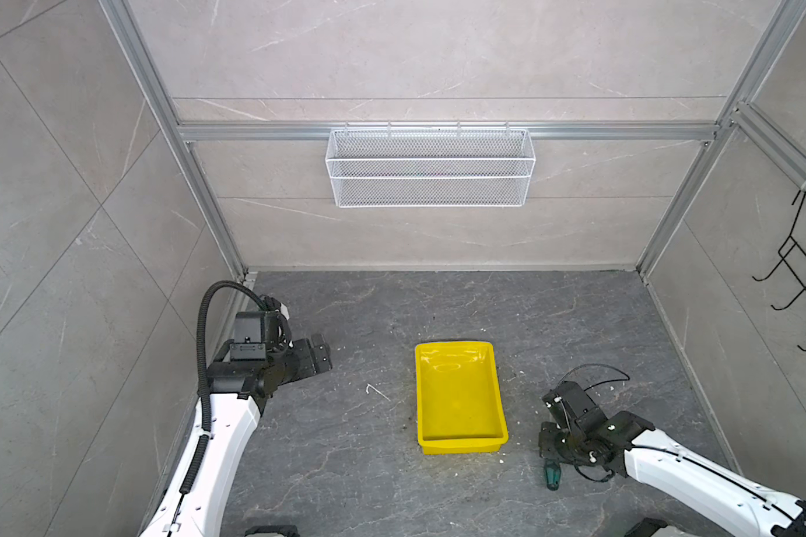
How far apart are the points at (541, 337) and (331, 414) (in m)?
0.549
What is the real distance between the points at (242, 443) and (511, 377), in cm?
65.6
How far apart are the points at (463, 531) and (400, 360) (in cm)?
39.8
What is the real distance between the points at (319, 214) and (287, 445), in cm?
58.3
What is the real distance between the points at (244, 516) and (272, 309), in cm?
45.5
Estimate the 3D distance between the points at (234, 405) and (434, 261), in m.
0.843
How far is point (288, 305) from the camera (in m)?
1.152
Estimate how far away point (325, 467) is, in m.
0.869
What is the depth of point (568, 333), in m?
1.094
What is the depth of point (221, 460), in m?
0.460
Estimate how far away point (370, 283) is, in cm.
120.0
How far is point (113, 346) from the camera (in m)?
0.769
